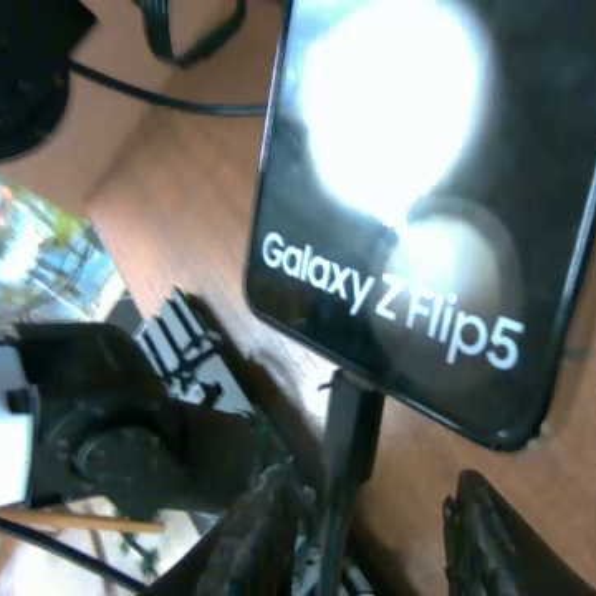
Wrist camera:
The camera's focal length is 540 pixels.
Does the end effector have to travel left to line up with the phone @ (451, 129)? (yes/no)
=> No
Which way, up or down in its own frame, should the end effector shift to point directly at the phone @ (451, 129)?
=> Up
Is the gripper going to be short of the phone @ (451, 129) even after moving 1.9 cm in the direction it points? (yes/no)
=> No
